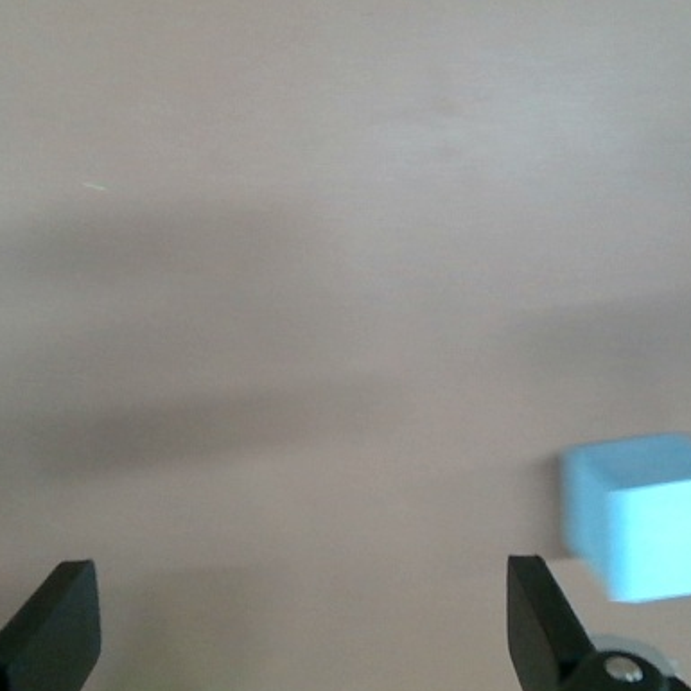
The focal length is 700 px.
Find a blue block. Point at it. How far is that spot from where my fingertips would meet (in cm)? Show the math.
Where the fingertips would meet: at (303, 569), depth: about 16.4 cm
Blue block: at (657, 512), depth: about 32.5 cm
Ahead = object depth - fingertip depth = 32.5 - 16.4 = 16.1 cm
Right of the fingertips: about 15.6 cm
Down from the fingertips: about 3.2 cm
Total distance = sqrt(ahead^2 + right^2 + down^2) = sqrt(16.1^2 + 15.6^2 + 3.2^2) = 22.6 cm
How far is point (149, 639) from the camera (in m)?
0.38
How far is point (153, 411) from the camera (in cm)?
35.4
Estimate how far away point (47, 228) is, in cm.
33.3
